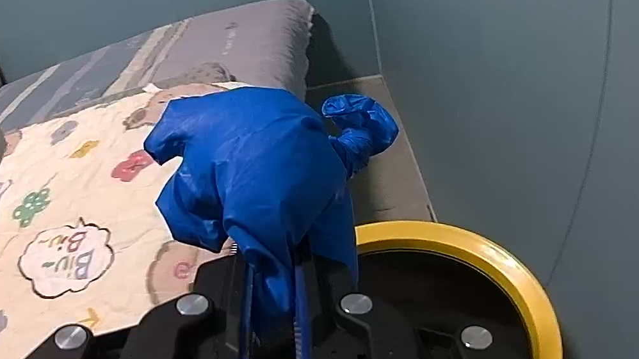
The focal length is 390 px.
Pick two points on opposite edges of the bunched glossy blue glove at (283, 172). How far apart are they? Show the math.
Physical size ≈ 7.4 cm
Edges: (197, 246), (370, 98)
Size in pixels = sqrt((370 - 197)^2 + (246 - 98)^2) = 228 px
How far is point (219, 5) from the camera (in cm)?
172.3
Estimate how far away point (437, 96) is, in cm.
83.0
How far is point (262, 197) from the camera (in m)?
0.10
